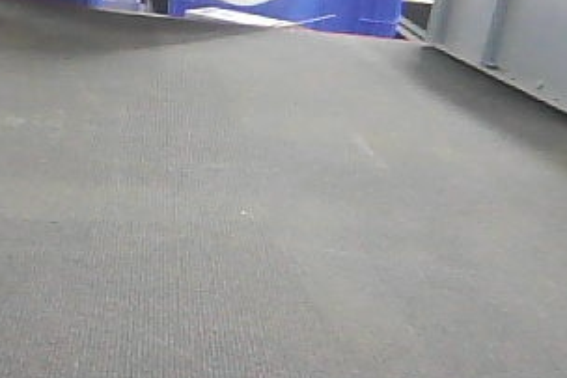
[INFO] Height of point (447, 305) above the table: 0 millimetres
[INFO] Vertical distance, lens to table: 207 millimetres
